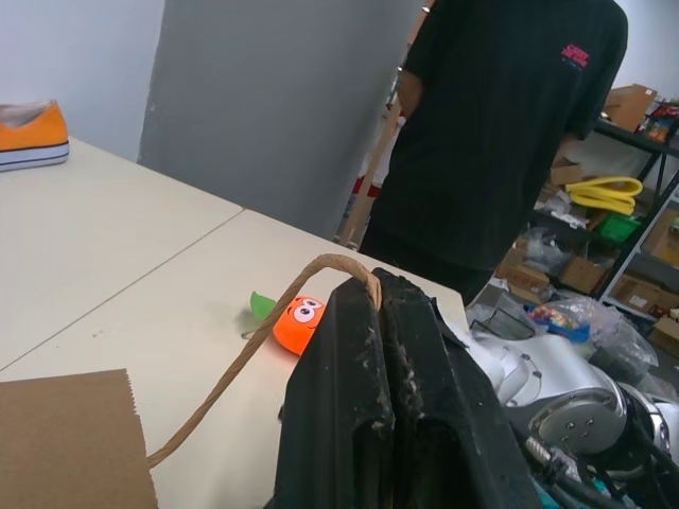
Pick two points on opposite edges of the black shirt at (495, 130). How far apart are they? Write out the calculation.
Real size ~ 37.7 cm
Edges: (398, 82), (553, 160)
Size in the image = sqrt((553 - 398)**2 + (160 - 82)**2) = 174 px
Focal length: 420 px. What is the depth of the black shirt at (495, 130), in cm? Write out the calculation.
Distance = focal length * real size / size in the image = 420 * 37.7 / 174 = 91.0 cm
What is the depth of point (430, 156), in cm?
89.3
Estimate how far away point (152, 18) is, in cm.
81.3
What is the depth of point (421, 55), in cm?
87.3
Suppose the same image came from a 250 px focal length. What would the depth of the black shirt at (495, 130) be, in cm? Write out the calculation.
Distance = focal length * real size / size in the image = 250 * 37.7 / 174 = 54.2 cm
